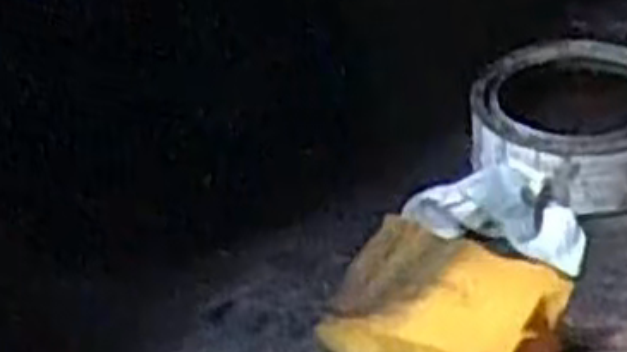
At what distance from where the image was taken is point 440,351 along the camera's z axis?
1.681 ft

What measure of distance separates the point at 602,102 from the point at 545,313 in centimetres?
17.9

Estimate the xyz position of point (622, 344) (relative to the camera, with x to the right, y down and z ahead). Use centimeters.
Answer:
(13.7, 7.5, 55.8)

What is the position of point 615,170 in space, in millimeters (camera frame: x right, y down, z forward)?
(148, -2, 620)

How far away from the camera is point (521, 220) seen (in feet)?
2.00

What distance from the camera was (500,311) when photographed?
0.52 m

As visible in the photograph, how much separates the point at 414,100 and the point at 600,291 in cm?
21.1

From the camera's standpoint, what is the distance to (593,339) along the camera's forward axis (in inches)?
22.11

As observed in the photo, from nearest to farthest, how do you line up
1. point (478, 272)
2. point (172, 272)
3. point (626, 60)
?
point (478, 272), point (172, 272), point (626, 60)

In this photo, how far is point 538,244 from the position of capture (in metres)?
0.61

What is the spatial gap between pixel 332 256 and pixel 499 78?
0.475ft

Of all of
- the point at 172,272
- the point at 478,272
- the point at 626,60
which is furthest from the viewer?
the point at 626,60

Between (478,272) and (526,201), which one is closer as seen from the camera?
(478,272)

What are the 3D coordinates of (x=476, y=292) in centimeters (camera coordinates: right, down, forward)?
(6.9, 4.9, 52.9)

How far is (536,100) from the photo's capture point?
26.35 inches

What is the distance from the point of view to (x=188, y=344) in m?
0.57

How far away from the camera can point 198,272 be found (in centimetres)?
60.1

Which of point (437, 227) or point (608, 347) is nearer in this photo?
point (608, 347)

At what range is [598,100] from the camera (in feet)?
2.19

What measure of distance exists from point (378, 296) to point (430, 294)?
0.02 metres

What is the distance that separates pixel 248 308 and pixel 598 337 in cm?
16.1

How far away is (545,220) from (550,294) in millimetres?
92
